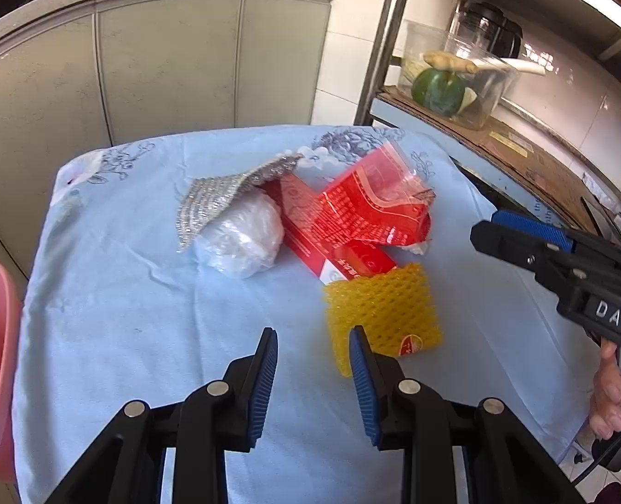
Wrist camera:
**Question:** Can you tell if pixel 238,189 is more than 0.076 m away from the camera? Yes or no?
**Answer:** yes

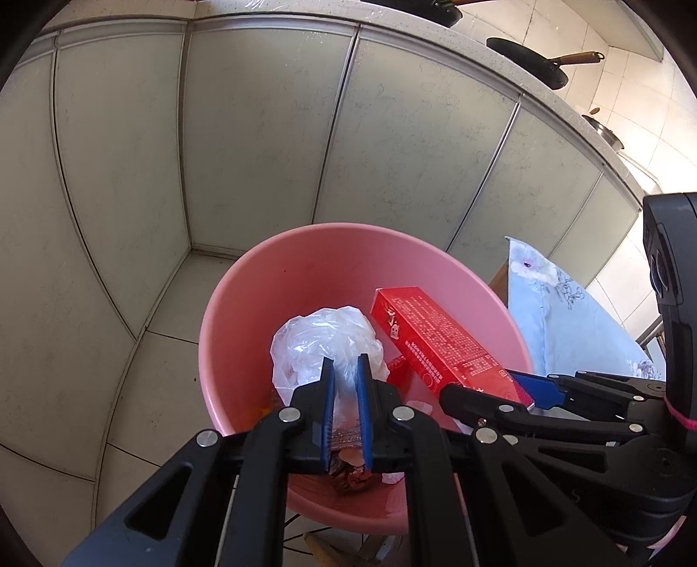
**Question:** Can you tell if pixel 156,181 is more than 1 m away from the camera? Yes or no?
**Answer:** no

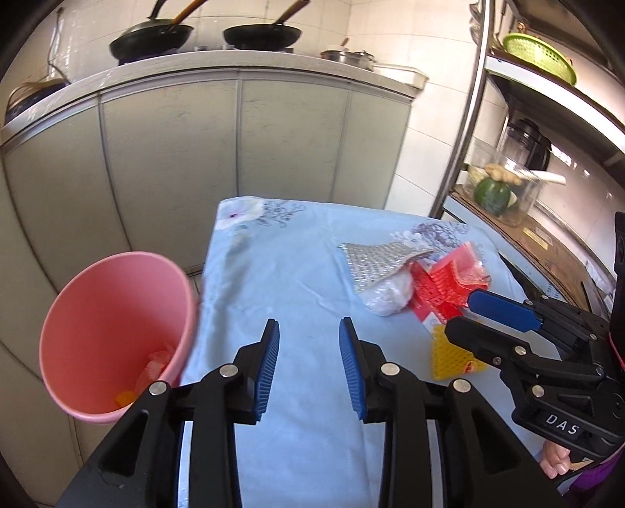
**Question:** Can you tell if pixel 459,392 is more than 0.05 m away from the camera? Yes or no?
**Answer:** yes

